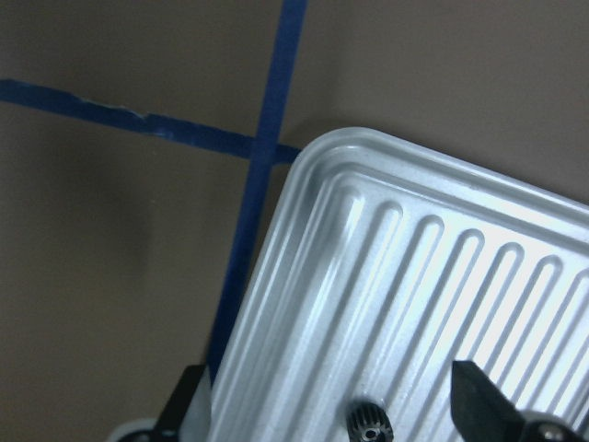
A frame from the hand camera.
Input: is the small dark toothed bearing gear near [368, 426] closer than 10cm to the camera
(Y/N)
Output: N
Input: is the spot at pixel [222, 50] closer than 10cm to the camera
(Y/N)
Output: N
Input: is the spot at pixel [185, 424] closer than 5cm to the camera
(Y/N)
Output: N
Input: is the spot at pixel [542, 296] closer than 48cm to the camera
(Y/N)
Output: Y
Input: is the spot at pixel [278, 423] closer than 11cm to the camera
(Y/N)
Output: N
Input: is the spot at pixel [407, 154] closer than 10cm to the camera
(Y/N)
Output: N
